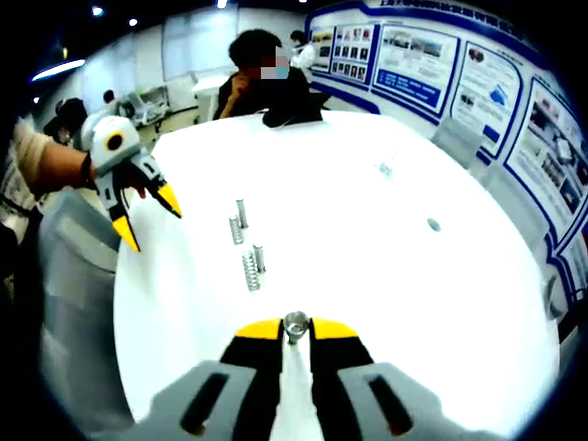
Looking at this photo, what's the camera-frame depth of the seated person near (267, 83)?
63.3 cm
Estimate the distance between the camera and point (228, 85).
67.3 cm
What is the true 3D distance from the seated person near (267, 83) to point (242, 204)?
68.2 cm
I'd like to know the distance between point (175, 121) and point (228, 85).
340.5 cm
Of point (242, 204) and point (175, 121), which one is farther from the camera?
point (175, 121)
